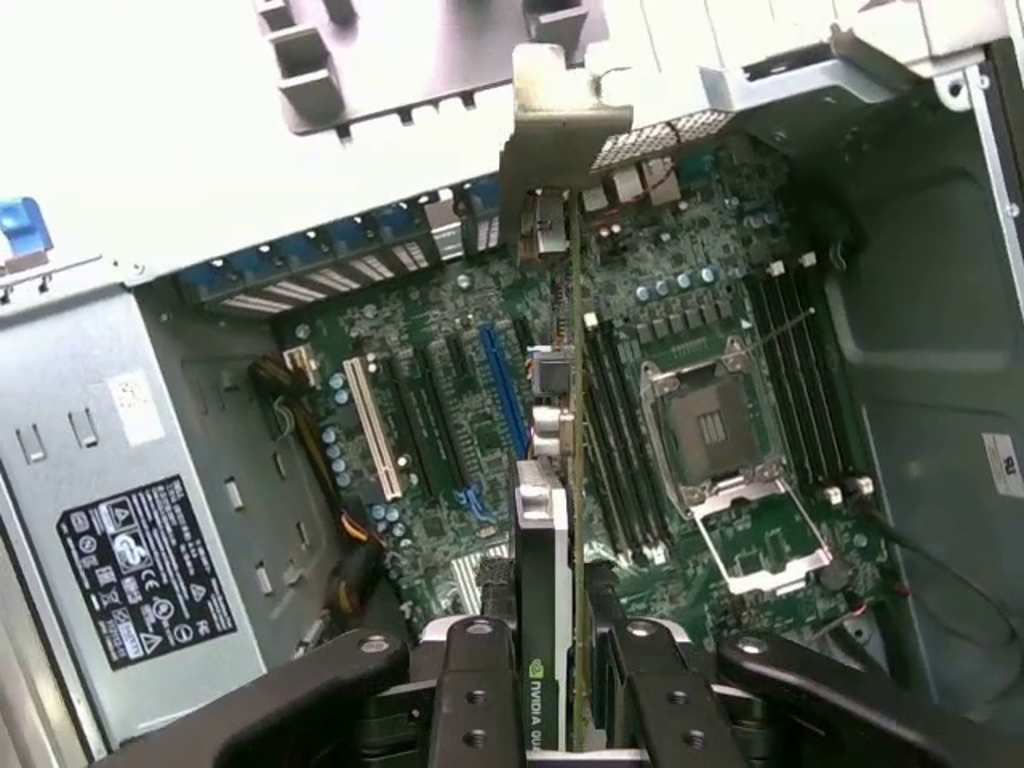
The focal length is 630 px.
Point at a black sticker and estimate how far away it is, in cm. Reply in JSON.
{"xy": [136, 551], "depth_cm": 23.6}
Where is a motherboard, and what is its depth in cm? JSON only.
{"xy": [712, 372], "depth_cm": 39.0}
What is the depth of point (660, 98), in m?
0.23
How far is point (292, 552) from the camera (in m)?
0.31
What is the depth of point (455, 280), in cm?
38.1
